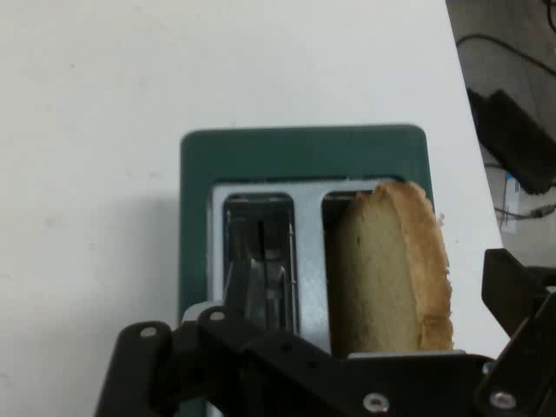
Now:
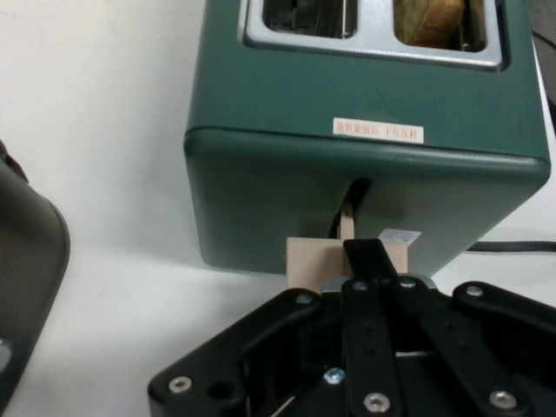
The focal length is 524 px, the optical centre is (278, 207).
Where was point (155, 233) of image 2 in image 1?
out of view
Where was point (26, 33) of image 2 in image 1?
[21, 291]
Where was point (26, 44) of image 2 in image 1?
[23, 304]
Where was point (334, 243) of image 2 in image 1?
out of view
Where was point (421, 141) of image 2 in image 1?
out of view
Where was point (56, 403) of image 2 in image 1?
out of view
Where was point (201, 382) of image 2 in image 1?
on the gripper
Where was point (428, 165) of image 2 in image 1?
out of view
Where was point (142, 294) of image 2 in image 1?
out of view
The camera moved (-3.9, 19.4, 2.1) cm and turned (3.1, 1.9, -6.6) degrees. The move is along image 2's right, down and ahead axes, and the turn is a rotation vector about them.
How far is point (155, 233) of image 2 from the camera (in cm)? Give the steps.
In image 1: out of view, so can't triangulate
Depth: about 34.1 cm
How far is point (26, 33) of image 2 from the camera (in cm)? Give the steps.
In image 1: (21, 291)
Lens distortion: small
Without the rotation = (21, 291) rotated by (-3.1, -1.9, 6.6) degrees = (-13, 290)
Shift in y = 290 - 33 = 257 px
Pixels from centre = 290 - 207 = 83 px
Depth = (focal length * move down - pixels from centre * move ahead) / shift = (524 * 19.4 - 83 * 2.1) / 257 = (10165.6 - 174.3) / 257 = 9991.3 / 257 = 38.9 cm
